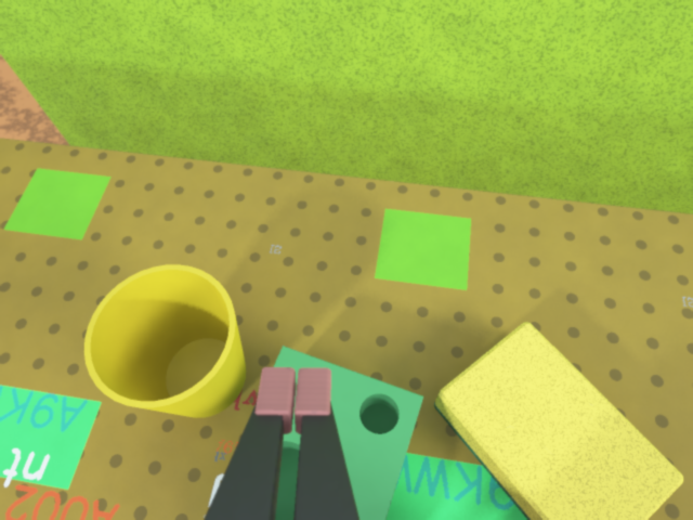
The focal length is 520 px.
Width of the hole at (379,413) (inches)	0.8 inches
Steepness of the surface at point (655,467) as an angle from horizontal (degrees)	0°
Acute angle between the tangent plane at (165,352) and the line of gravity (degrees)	8°
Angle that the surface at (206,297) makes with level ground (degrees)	82°
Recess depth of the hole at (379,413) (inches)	0.9 inches
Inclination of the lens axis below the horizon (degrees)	62°
